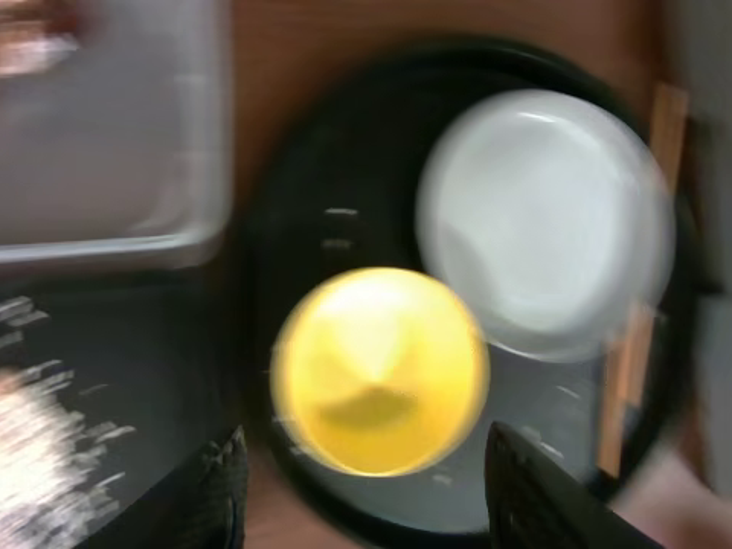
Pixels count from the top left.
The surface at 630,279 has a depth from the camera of 36.9 cm.
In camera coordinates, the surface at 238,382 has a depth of 30.4 cm.
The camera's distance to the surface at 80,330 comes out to 28.7 cm.
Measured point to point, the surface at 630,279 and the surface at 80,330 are 37.5 cm apart.
